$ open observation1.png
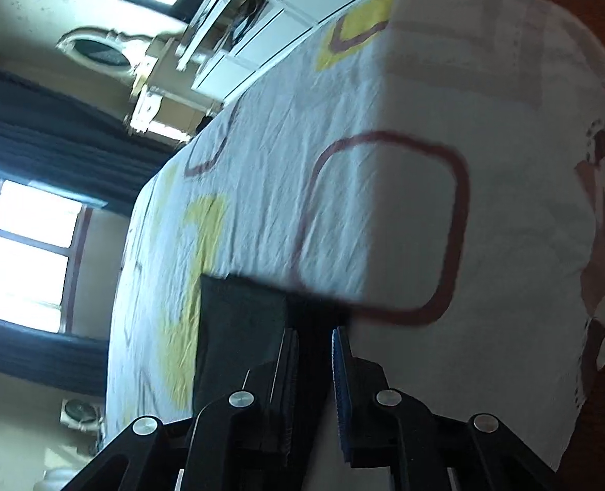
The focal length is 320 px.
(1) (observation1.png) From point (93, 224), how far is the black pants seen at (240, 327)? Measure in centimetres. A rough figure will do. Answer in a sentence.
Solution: In the real scene, point (93, 224) and the black pants seen at (240, 327) are separated by 316 centimeters, point to point.
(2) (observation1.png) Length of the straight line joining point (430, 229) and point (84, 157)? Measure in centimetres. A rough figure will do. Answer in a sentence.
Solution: A string stretched from point (430, 229) to point (84, 157) would measure 319 centimeters.
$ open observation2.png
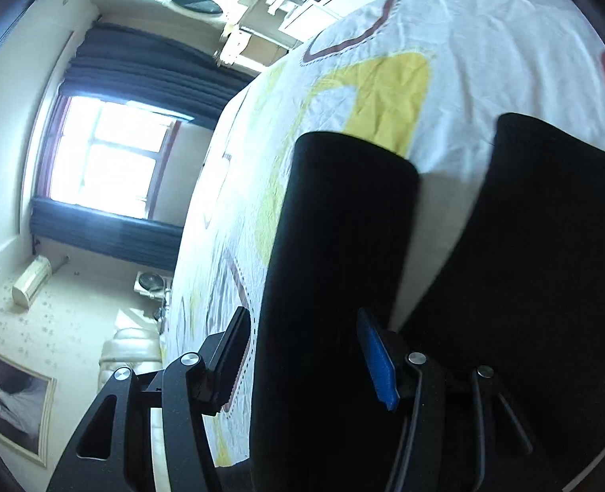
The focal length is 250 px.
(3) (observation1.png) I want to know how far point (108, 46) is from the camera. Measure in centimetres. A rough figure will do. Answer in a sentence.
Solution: The estimated depth of point (108, 46) from the camera is 177 centimeters.
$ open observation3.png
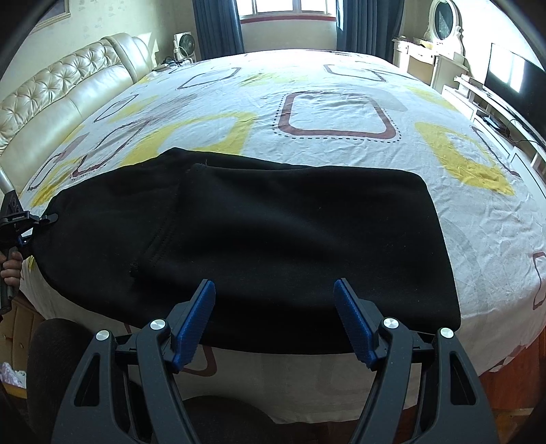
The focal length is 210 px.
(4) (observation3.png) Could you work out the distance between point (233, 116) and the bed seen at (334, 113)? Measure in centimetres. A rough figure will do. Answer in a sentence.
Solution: In the real scene, point (233, 116) and the bed seen at (334, 113) are separated by 19 centimeters, point to point.
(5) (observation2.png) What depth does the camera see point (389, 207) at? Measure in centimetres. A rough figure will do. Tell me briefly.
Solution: Point (389, 207) appears at a camera distance of 12 centimeters.
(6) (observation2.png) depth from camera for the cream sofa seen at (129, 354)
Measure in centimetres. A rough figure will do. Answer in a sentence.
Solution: The range from the camera to the cream sofa seen at (129, 354) is 140 centimeters.
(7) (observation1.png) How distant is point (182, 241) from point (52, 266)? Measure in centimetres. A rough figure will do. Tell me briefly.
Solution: Straight-line distance, point (52, 266) to point (182, 241): 310 centimeters.
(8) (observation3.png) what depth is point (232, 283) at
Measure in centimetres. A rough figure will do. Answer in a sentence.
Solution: Relative to the camera, point (232, 283) sits at a depth of 14 centimeters.
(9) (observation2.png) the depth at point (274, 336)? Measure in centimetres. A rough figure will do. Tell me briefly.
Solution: Looking through the camera, point (274, 336) is about 11 centimeters away.
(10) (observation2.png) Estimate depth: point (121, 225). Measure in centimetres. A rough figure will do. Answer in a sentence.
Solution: The estimated depth of point (121, 225) from the camera is 236 centimeters.
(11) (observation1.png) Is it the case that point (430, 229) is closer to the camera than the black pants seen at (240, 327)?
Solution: yes
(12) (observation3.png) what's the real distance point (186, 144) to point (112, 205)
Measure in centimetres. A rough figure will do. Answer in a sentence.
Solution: A string stretched from point (186, 144) to point (112, 205) would measure 16 centimeters.
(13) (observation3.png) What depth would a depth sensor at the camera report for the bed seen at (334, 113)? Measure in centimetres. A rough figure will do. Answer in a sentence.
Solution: The distance between the lens and the bed seen at (334, 113) is 34 centimeters.
